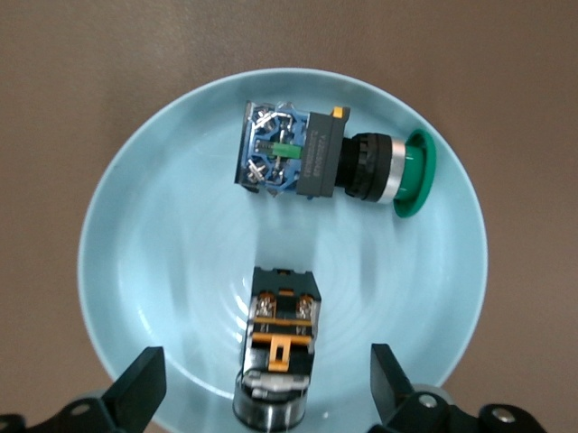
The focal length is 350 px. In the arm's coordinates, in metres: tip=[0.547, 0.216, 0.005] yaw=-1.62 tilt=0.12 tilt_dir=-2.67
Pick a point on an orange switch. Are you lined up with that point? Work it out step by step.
Orange switch: at (281, 347)
Going straight down, the gripper lands at: (269, 352)
Gap right in the image ~ 0.005 m
Gap up in the image ~ 0.013 m
Image right, in the arm's axes = (cos(yaw), sin(yaw)) = (cos(-1.62), sin(-1.62)) = (-0.049, -0.999)
Image up, in the arm's axes = (-sin(yaw), cos(yaw)) = (0.999, -0.049)
Move = gap right * image right + gap up * image up = 0.005 * (-0.049, -0.999) + 0.013 * (0.999, -0.049) = (0.013, -0.006) m
Target = tip + move = (0.547, 0.216) + (0.013, -0.006) = (0.560, 0.210) m
Distance to move = sqrt(0.013**2 + (-0.006)**2) = 0.014 m
Lined up (within 0.02 m)? 0.014 < 0.02, so yes
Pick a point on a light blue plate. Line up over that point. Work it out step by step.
Light blue plate: at (135, 271)
Going straight down, the gripper lands at: (269, 352)
Gap right in the image ~ -0.065 m
Gap up in the image ~ 0.037 m
Image right, in the arm's axes = (cos(yaw), sin(yaw)) = (cos(-1.62), sin(-1.62)) = (-0.049, -0.999)
Image up, in the arm's axes = (-sin(yaw), cos(yaw)) = (0.999, -0.049)
Move = gap right * image right + gap up * image up = -0.065 * (-0.049, -0.999) + 0.037 * (0.999, -0.049) = (0.040, 0.063) m
Target = tip + move = (0.547, 0.216) + (0.040, 0.063) = (0.587, 0.279) m
Distance to move = sqrt(0.040**2 + 0.063**2) = 0.075 m
Lined up to begin with (within 0.02 m)? 0.075 >= 0.02, so no
